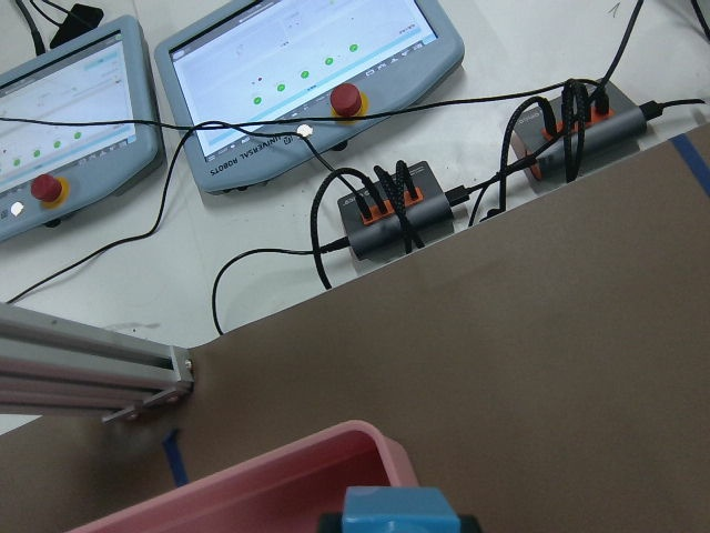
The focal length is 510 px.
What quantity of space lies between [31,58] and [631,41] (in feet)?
2.450

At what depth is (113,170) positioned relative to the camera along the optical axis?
558 millimetres

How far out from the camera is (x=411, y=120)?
20.53 inches

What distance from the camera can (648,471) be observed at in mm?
290

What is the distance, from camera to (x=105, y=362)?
28.8cm

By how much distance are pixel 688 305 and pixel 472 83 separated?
1.001ft

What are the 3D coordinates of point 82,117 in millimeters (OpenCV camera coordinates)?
(-319, -172, 597)

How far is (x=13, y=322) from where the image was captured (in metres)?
0.238

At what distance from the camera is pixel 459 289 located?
13.67 inches

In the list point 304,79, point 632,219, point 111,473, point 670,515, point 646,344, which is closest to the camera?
point 670,515

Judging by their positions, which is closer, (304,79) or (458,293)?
(458,293)

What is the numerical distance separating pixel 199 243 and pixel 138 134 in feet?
0.468

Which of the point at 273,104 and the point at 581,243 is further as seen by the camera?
the point at 273,104

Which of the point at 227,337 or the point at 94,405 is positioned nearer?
the point at 94,405

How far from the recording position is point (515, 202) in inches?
18.31

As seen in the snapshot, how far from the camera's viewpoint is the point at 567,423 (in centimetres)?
30.7

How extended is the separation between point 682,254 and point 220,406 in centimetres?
32.1

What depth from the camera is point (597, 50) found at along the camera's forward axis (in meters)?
0.494

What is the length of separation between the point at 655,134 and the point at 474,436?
0.319 m

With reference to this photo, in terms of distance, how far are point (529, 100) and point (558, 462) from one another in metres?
0.269

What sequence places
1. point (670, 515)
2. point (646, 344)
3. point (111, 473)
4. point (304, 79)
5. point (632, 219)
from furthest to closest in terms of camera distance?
point (304, 79) > point (111, 473) > point (632, 219) > point (646, 344) > point (670, 515)

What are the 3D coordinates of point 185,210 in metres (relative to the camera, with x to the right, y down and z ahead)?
(-0.186, -0.059, 0.558)

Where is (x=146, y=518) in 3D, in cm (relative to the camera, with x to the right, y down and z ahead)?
(-11.3, 13.7, 27.7)
